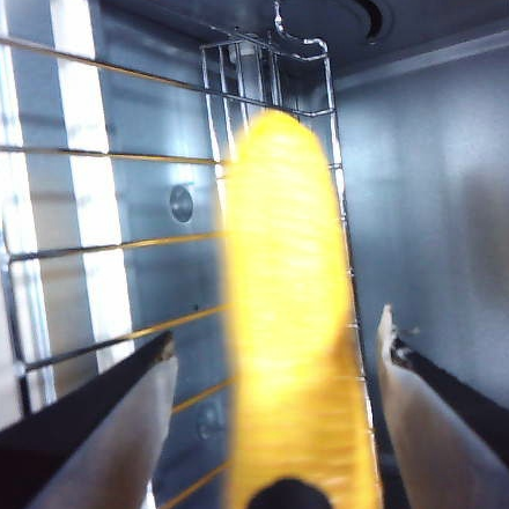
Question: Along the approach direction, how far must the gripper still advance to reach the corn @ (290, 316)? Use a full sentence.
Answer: In the gripper's forward direction, the gap from the tips to the corn @ (290, 316) measures 0.03 meters.

